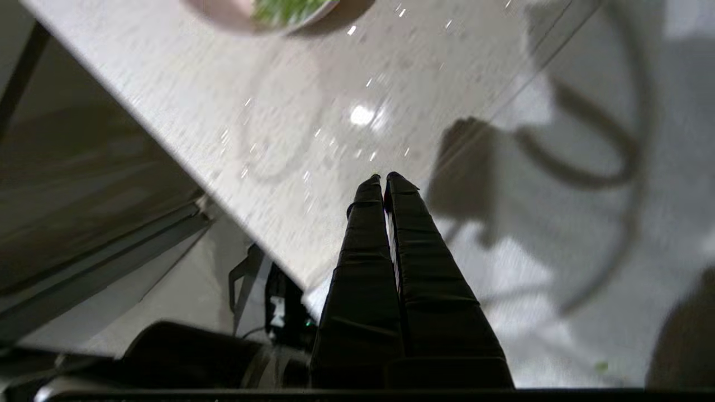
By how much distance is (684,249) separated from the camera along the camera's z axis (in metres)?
0.205

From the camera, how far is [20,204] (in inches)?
18.77

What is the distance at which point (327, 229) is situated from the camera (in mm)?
263

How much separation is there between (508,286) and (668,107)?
135 mm

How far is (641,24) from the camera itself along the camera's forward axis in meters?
0.182

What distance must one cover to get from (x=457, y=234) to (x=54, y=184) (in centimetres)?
55.5

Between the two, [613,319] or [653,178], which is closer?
[653,178]

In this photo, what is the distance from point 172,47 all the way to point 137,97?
0.166 ft

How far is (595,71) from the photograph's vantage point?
19.2 centimetres

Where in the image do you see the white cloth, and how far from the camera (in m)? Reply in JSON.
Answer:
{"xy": [558, 268], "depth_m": 0.226}

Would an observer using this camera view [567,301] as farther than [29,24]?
No

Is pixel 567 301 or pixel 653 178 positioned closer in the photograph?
pixel 653 178

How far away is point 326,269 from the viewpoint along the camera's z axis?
265 millimetres

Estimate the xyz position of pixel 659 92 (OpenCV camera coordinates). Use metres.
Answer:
(0.160, -0.060, 0.187)

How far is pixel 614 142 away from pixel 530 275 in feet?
0.306

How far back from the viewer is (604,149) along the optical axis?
20.1 cm

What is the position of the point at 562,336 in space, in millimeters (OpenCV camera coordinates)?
(137, 88, 237)

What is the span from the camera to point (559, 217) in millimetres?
218
